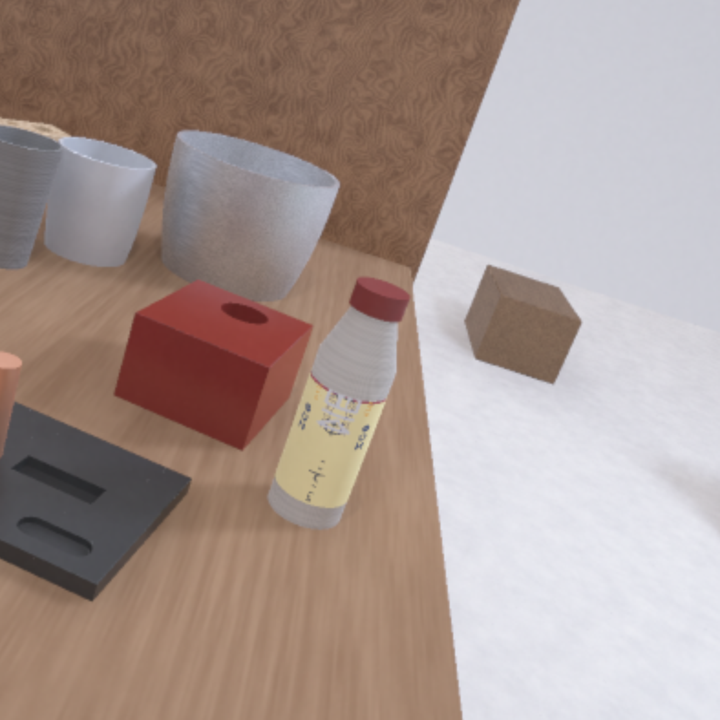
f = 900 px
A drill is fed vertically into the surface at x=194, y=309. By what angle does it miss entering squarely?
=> 0°
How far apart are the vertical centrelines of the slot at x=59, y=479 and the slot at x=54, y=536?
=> 4.8 cm
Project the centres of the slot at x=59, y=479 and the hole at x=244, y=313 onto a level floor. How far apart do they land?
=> 20.1 cm
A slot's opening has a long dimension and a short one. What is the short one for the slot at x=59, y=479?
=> 1.7 cm
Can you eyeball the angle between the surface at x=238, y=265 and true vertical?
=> 11°
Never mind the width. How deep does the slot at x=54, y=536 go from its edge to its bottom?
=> 0.4 cm
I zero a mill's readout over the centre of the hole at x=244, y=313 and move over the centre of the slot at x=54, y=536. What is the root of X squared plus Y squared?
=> 24.2 cm
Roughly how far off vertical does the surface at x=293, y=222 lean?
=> 4°
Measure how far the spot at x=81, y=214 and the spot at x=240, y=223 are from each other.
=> 13.8 cm
